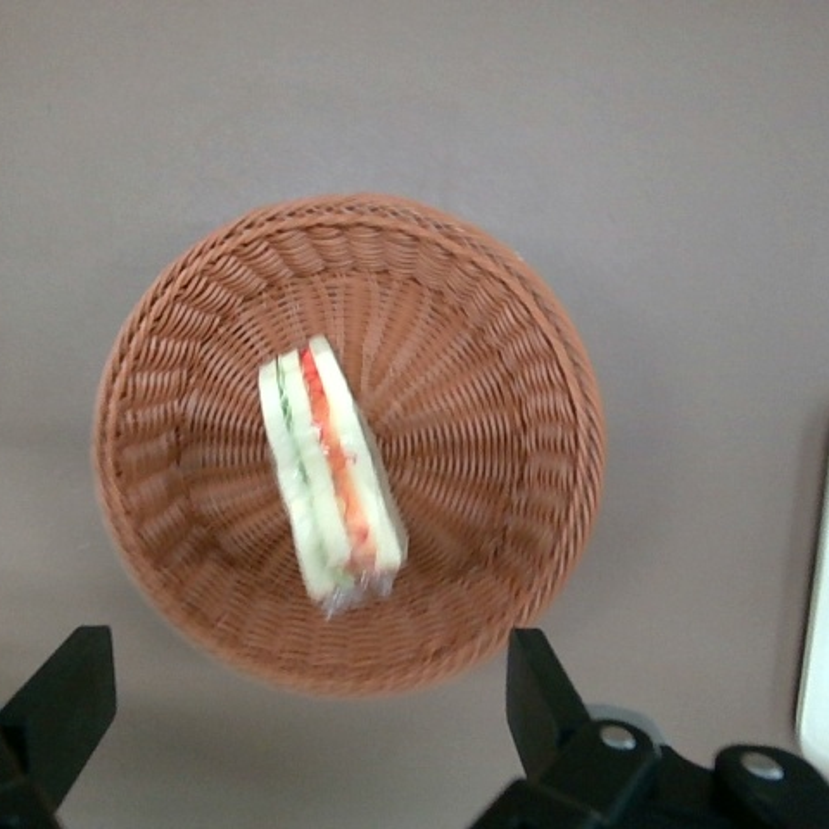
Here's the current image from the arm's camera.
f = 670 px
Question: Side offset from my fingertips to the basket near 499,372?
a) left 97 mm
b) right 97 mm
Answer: b

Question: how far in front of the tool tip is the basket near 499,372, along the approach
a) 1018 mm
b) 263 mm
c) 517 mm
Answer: b

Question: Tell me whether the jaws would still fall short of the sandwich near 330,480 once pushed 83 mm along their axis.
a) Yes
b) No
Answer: a

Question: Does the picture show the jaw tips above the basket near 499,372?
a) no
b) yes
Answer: a

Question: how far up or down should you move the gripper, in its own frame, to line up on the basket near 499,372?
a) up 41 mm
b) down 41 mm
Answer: a

